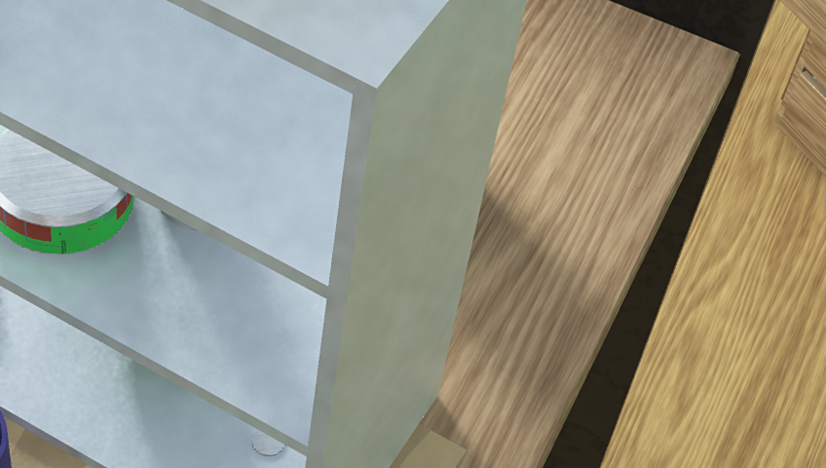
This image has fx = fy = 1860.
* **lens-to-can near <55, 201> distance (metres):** 1.05
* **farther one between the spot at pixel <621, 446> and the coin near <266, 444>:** spot at pixel <621, 446>
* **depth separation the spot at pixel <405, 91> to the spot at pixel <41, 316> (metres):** 0.41
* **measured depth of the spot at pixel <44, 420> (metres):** 1.18
